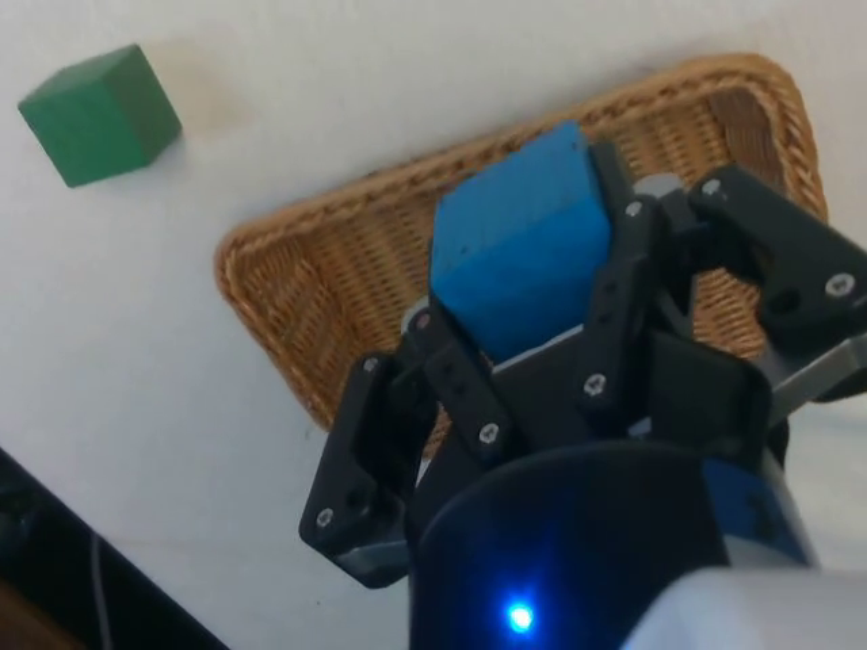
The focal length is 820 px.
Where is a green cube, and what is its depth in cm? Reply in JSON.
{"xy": [103, 118], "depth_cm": 40.3}
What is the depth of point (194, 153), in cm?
46.7
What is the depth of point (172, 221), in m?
0.50
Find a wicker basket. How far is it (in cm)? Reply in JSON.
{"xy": [320, 276], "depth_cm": 49.5}
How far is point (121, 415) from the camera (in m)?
0.60
